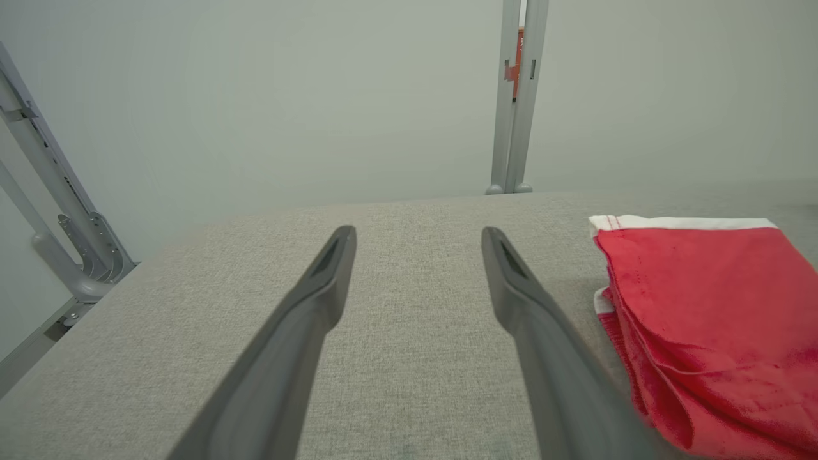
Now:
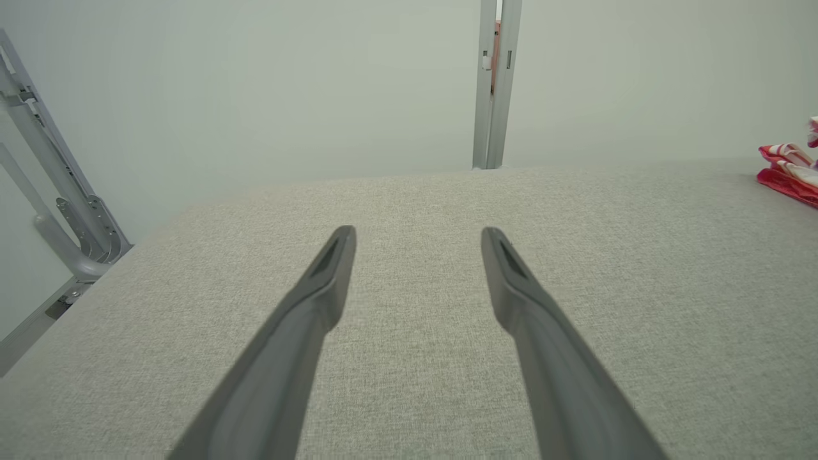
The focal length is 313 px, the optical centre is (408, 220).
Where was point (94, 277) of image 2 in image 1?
[95, 298]
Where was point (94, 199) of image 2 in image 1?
[96, 216]
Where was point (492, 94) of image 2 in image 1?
[513, 107]
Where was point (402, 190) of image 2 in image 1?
[416, 223]
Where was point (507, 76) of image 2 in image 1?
[530, 87]
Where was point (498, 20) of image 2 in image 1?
[521, 27]
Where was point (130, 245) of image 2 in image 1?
[134, 263]
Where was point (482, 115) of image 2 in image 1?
[502, 130]
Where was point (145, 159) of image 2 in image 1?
[147, 176]
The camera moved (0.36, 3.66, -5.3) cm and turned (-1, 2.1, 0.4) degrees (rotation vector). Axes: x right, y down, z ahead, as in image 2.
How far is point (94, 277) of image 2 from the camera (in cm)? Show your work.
Match in image 1: (95, 298)
Lens distortion: too large to triangulate
Depth by eye: about 74.4 cm
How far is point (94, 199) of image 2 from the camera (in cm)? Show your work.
Match in image 1: (96, 216)
Lens distortion: too large to triangulate
Depth by eye: about 77.0 cm
